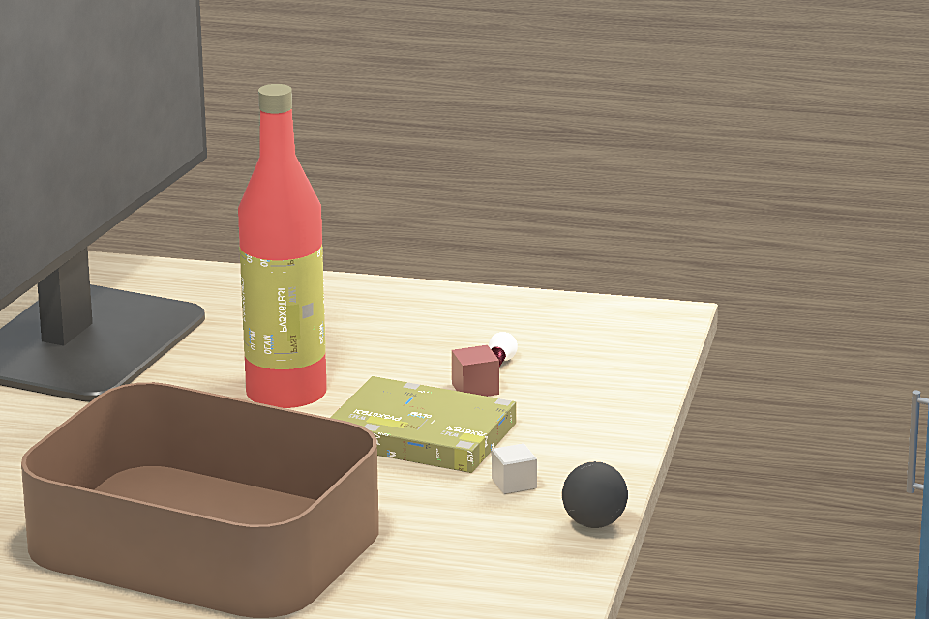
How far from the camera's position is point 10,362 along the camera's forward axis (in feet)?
9.523

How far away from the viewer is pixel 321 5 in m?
6.711

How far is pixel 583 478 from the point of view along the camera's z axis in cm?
259.1

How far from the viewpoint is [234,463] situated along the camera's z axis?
2.685m

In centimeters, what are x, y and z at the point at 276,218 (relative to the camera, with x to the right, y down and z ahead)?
(-17.0, -8.3, 275.3)

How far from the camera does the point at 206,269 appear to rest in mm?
3121

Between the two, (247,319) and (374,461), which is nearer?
(374,461)

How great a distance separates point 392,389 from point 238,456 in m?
0.195

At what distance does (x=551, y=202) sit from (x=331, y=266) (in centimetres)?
49.0

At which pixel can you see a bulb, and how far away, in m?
[503, 346], 2.898 m

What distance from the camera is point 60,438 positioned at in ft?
8.575

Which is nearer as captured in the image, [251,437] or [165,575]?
[165,575]

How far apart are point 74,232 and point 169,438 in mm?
290

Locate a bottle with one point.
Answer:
[282,268]

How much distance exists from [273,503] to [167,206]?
3.071 metres

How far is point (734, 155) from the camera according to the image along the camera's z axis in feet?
19.318

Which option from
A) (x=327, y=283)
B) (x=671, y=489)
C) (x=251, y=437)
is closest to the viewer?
(x=251, y=437)

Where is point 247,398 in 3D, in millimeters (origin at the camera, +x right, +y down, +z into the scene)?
(-203, 84, 2849)

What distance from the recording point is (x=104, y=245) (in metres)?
5.520
